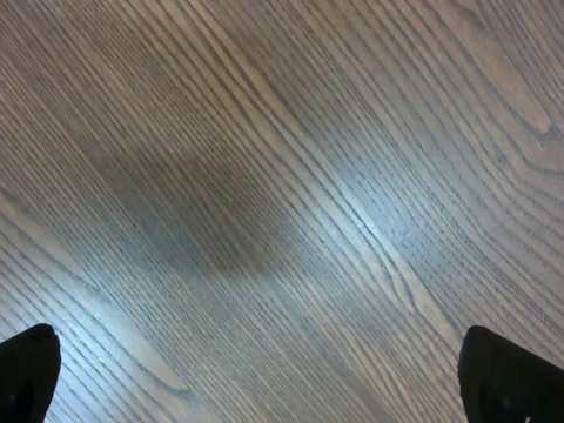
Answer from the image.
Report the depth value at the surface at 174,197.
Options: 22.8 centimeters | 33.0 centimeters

22.8 centimeters

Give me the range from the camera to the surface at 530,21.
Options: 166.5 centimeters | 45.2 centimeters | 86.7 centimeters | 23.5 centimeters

23.5 centimeters

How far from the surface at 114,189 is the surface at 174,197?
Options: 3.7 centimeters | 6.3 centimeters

3.7 centimeters

